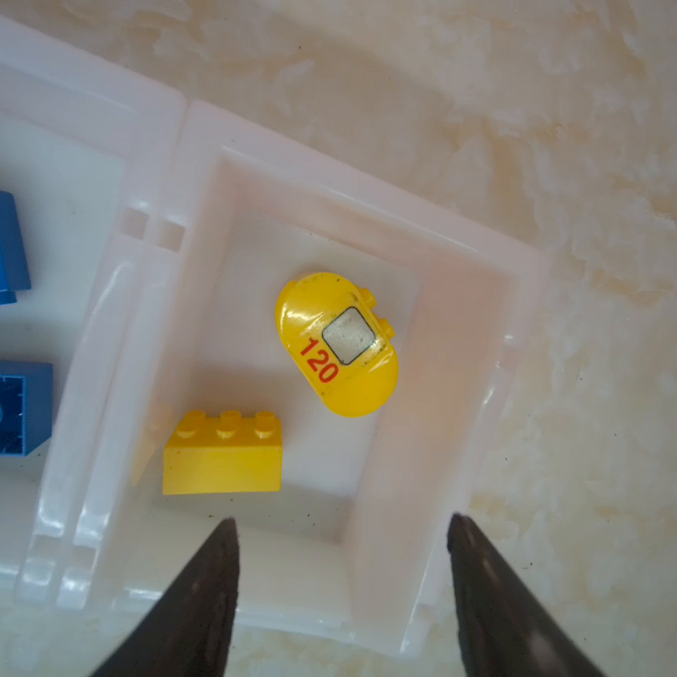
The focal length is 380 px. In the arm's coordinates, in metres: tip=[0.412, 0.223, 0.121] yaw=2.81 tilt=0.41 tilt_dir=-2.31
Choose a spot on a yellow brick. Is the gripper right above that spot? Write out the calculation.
Yellow brick: pixel (221, 457)
Spot straight below the gripper: (305, 409)
Offset right in the picture ≈ -0.037 m
Offset up in the picture ≈ -0.007 m
Picture right, in the arm's axes = (cos(yaw), sin(yaw)) = (cos(2.81), sin(2.81)) = (-0.946, 0.326)
Picture up, in the arm's axes = (-sin(yaw), cos(yaw)) = (-0.326, -0.946)
Move = offset right × picture right + offset up × picture up = -0.037 × (-0.946, 0.326) + (-0.007) × (-0.326, -0.946) = (0.037, -0.005) m
Target = tip + move = (0.412, 0.223) + (0.037, -0.005) = (0.449, 0.218) m
Distance to move = √(0.037² + (-0.005)²) = 0.037 m
Lined up (within 0.02 m)? 0.037 ≥ 0.02, so no
